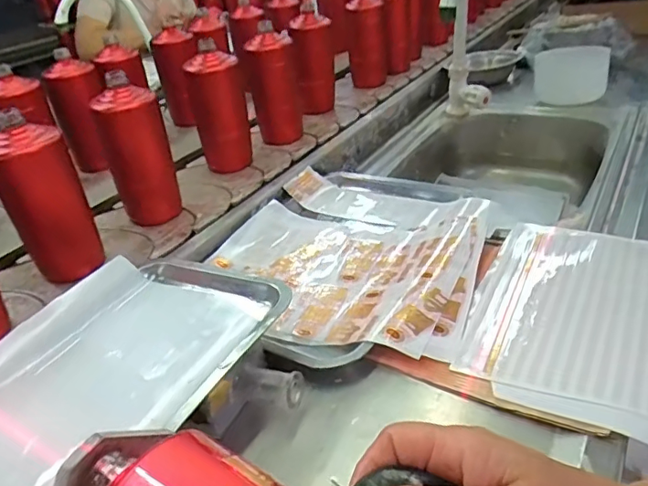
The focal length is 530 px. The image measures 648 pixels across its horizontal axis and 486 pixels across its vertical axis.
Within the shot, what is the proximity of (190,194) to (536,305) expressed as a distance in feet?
1.652

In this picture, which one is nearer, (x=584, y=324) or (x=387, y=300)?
(x=584, y=324)

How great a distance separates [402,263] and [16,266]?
0.470 meters

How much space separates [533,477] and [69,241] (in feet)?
1.833

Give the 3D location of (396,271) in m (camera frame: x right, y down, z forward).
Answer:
(0.078, 0.031, 0.573)

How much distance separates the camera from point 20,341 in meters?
0.465

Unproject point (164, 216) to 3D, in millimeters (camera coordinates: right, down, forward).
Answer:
(-221, -37, 731)

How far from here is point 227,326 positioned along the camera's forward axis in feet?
1.532

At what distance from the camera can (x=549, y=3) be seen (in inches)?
69.89

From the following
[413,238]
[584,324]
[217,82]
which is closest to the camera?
[584,324]

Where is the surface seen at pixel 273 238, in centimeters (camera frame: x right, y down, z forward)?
(-6.6, -0.5, 69.0)

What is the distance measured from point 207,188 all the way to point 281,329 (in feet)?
1.099

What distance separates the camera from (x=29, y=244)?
59.9 cm

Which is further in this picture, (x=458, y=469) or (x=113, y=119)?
(x=113, y=119)

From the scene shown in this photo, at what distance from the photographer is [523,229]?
2.036ft

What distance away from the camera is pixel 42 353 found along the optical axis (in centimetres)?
46.6

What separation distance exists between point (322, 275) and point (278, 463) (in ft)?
0.768

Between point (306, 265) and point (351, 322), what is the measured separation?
5.30 inches

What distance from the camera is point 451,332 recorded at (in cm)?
48.4

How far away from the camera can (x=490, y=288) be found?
1.754 feet

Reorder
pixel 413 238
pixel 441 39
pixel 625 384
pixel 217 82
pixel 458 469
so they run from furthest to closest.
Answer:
1. pixel 441 39
2. pixel 217 82
3. pixel 413 238
4. pixel 625 384
5. pixel 458 469

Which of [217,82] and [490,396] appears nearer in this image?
[490,396]

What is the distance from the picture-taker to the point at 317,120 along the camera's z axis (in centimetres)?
98.7
